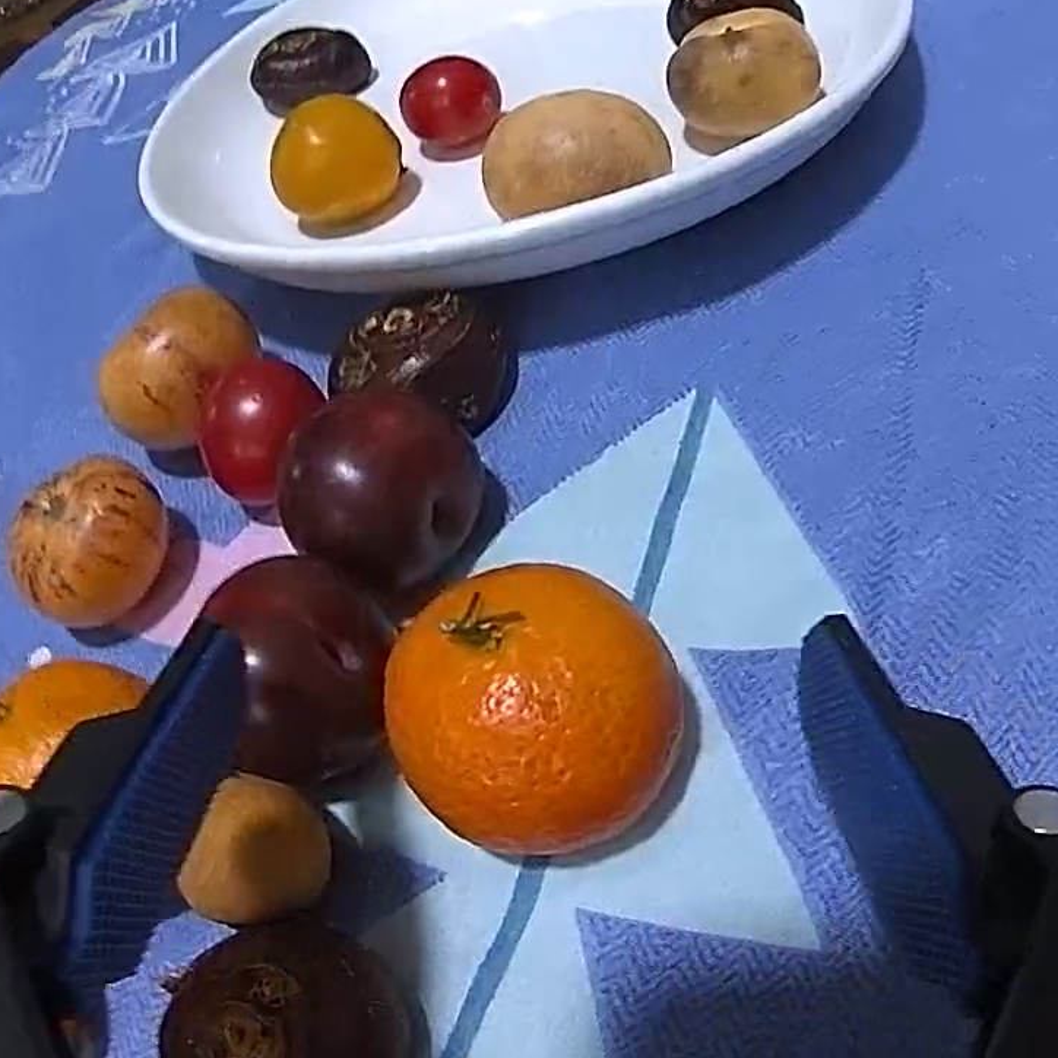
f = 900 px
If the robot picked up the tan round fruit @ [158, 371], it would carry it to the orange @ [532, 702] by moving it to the right in the frame.
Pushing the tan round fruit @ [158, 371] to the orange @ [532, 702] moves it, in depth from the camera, closer
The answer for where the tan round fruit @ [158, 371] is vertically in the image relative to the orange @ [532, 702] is up.
